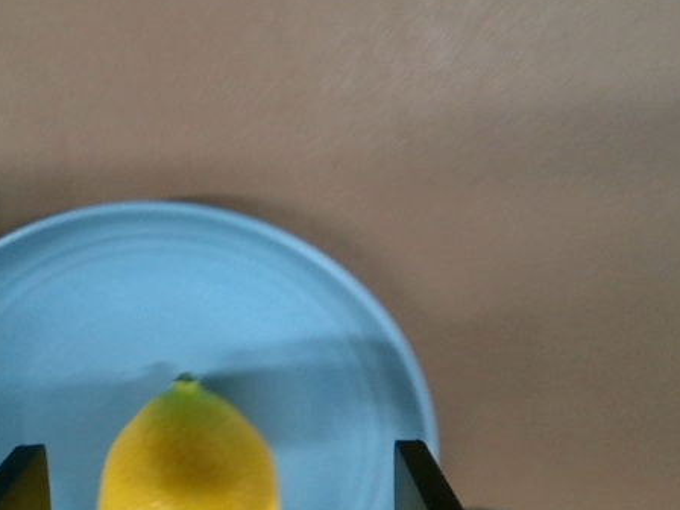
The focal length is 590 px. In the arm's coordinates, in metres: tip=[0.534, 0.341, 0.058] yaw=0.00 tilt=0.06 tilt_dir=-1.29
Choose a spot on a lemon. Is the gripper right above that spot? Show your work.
Lemon: at (190, 501)
Spot straight below the gripper: (226, 397)
Gap right in the image ≈ -0.010 m
Gap up in the image ≈ -0.019 m
Image right, in the arm's axes = (cos(yaw), sin(yaw)) = (cos(0.00), sin(0.00)) = (1.000, 0.000)
Image up, in the arm's axes = (-sin(yaw), cos(yaw)) = (0.000, 1.000)
Move = gap right × image right + gap up × image up = -0.010 × (1.000, 0.000) + (-0.019) × (0.000, 1.000) = (-0.010, -0.019) m
Target = tip + move = (0.534, 0.341) + (-0.010, -0.019) = (0.524, 0.322) m
Distance to move = √((-0.010)² + (-0.019)²) = 0.021 m
Lined up (within 0.02 m)? 0.021 ≥ 0.02, so no
